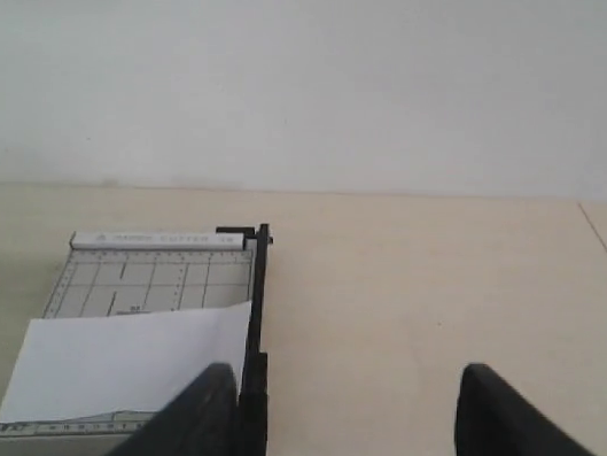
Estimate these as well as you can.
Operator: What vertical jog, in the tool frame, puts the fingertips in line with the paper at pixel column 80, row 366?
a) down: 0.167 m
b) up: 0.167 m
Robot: a) down: 0.167 m
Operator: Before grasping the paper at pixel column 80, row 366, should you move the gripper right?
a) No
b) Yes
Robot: a) No
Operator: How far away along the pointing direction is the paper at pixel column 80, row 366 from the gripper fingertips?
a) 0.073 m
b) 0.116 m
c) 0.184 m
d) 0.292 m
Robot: d) 0.292 m
